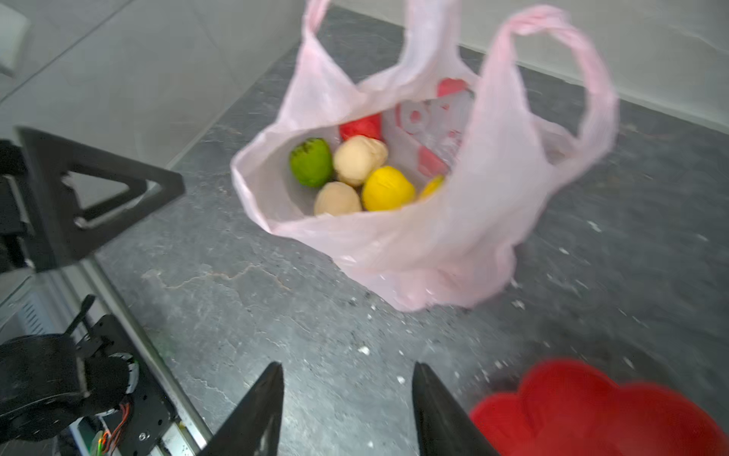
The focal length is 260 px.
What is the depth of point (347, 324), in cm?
34.1
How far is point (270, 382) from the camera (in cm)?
8.1
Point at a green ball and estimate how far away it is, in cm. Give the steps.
Pixel: (310, 160)
Edges: (295, 176), (330, 151)
Apparent size = √((330 - 295)² + (176 - 151)²) = 43 px
Physical size ≈ 6.4 cm
Distance = focal length · physical size / apparent size = 260 · 6.4 / 43 = 38.7 cm
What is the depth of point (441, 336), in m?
0.32
